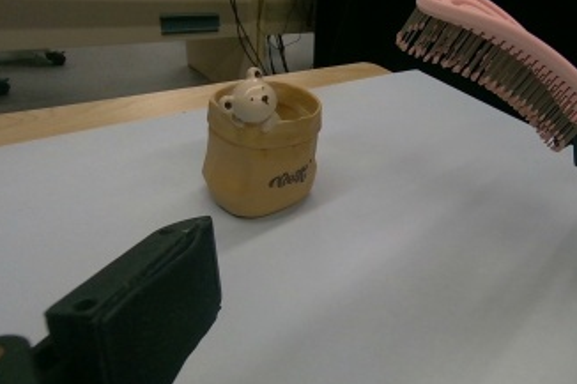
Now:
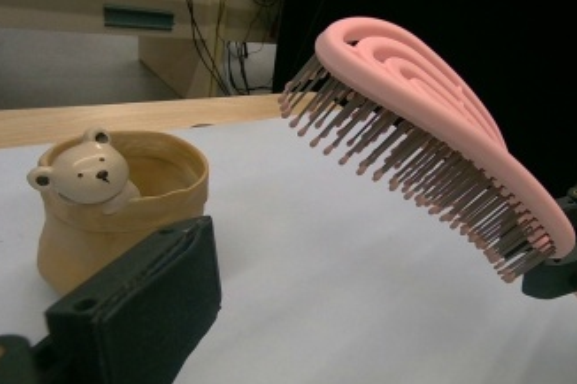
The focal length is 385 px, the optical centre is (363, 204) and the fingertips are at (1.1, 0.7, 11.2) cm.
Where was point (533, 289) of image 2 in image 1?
out of view
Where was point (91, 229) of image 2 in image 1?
[252, 146]
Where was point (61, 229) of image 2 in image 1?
[229, 149]
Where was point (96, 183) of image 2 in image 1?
[261, 105]
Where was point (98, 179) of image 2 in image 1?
[262, 102]
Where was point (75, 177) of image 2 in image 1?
[248, 101]
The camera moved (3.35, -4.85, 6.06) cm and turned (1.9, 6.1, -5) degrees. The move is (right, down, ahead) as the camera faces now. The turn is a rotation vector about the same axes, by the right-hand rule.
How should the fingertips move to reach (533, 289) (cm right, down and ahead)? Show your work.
Match in image 1: out of view, so can't triangulate
Depth by eye ≈ 16.6 cm
Right of the camera = (x − centre x) × depth ÷ focal length = (533 − 363) × 16.6 ÷ 385 = 7.3 cm
Down from the camera = (y − centre y) × depth ÷ focal length = (289 − 204) × 16.6 ÷ 385 = 3.7 cm
From the fingertips = (right, down, depth) − fingertips = (7.3, 3.7, 16.6) − (1.1, 0.7, 11.2) = (6.2, 3.0, 5.4) cm
Would the fingertips close on that exact spot? no
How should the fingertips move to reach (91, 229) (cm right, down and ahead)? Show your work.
Match in image 1: (252, 146)
Lens distortion: small
Without the rotation = (252, 146) rotated by (-1.9, -6.1, 5) degrees = (212, 146)
Parallax in x = 212 − 91 = 121 px
Pixels from centre = 212 − 363 = -151 px
Depth = (focal length × move right − pixels from centre × move ahead) ÷ parallax = (385 × 3.35 − (-151) × 6.06) ÷ 121 = (1289.75 − (-915.06)) ÷ 121 = 2204.81 ÷ 121 = 18.2 cm
Right of the camera = (x − centre x) × depth ÷ focal length = (91 − 363) × 18.2 ÷ 385 = -12.9 cm
Down from the camera = (y − centre y) × depth ÷ focal length = (229 − 204) × 18.2 ÷ 385 = 1.2 cm
From the fingertips = (right, down, depth) − fingertips = (-12.9, 1.2, 18.2) − (1.1, 0.7, 11.2) = (-14.0, 0.5, 7.0) cm
Would the fingertips close on that exact spot? no
